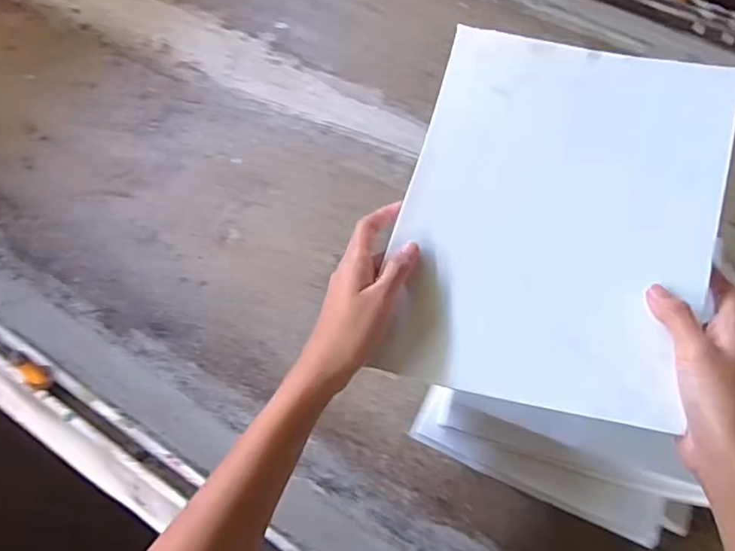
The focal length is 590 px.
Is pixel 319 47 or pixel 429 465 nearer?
pixel 429 465

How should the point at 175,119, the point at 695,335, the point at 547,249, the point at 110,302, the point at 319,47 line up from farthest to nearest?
the point at 319,47
the point at 175,119
the point at 110,302
the point at 547,249
the point at 695,335

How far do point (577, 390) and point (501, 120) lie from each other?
195 mm

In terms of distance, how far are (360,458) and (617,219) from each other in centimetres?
28.1

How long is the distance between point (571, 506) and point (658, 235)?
220 millimetres

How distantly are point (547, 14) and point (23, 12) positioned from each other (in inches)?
29.29

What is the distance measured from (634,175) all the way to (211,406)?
1.273 ft

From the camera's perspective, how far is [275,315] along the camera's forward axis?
1.890 ft

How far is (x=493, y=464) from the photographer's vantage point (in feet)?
1.50

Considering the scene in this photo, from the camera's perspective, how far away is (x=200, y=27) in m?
0.81

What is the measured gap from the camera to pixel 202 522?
0.33m

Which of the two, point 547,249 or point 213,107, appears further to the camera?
point 213,107

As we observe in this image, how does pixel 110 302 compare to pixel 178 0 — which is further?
pixel 178 0

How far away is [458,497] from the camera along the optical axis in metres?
0.48

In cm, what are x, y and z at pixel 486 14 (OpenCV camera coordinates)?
(17.3, -37.4, 84.5)

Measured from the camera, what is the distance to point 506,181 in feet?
1.36

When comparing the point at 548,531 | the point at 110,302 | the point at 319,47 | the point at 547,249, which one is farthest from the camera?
the point at 319,47

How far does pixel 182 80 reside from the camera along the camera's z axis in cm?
76.0

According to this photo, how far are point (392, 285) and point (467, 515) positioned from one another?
21.9 cm

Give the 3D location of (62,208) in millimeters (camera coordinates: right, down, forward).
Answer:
(-326, -71, 639)

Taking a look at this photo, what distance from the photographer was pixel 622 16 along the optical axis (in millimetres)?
844

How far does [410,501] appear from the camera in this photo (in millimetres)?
477

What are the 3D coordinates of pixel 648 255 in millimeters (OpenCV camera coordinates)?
(185, -13, 381)
